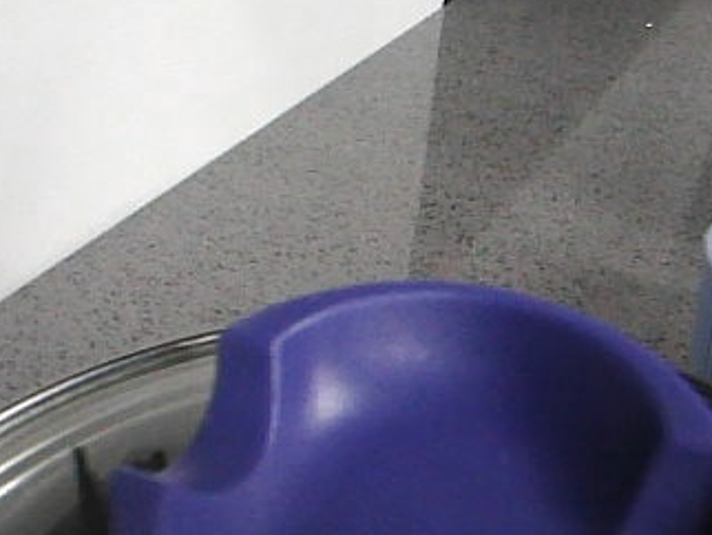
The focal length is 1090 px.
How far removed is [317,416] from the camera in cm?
11.9

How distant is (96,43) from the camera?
16.82 inches

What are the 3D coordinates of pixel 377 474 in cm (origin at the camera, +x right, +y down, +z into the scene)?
(0.2, 2.2, 11.8)

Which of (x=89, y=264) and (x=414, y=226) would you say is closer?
(x=89, y=264)

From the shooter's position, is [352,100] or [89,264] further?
[352,100]

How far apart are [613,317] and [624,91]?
0.718 ft

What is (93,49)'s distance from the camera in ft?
1.402

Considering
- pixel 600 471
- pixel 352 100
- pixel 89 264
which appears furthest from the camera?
pixel 352 100

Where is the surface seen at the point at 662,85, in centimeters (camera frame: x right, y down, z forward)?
(18.8, -11.2, 65.4)

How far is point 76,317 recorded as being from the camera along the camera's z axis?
44.1 cm

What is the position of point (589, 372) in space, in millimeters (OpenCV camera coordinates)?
(26, 12, 119)

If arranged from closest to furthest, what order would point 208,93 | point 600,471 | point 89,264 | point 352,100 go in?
point 600,471, point 89,264, point 208,93, point 352,100

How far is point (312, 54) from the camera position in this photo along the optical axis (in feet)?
1.907

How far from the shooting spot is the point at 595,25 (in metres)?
0.721

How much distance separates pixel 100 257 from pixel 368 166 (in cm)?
14.8

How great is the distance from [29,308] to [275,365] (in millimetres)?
346

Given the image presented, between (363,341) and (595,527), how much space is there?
33mm

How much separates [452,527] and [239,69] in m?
0.435

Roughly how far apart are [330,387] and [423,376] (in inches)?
0.44

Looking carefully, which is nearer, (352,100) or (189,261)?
(189,261)

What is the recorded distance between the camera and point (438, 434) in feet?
0.397

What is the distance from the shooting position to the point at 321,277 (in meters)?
0.478

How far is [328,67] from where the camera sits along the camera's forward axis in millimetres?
604
